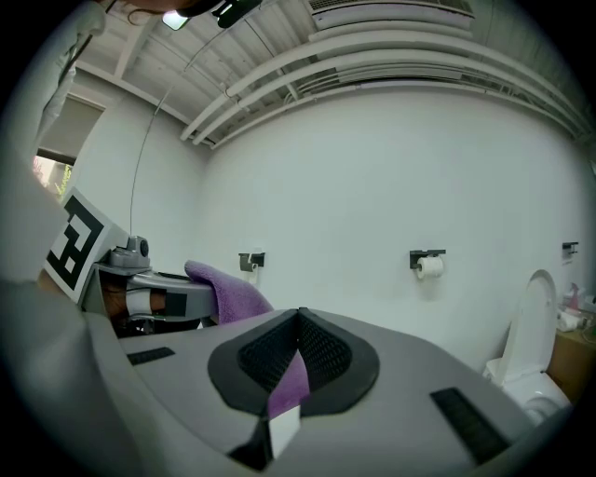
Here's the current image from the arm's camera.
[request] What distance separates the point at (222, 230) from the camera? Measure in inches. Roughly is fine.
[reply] 50
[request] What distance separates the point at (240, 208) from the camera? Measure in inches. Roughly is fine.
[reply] 47
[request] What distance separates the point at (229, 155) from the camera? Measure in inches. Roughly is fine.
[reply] 55
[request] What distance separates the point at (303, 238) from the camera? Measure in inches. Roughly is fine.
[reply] 36
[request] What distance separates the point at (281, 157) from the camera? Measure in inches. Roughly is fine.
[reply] 42
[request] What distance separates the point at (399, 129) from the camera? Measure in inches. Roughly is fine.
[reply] 27
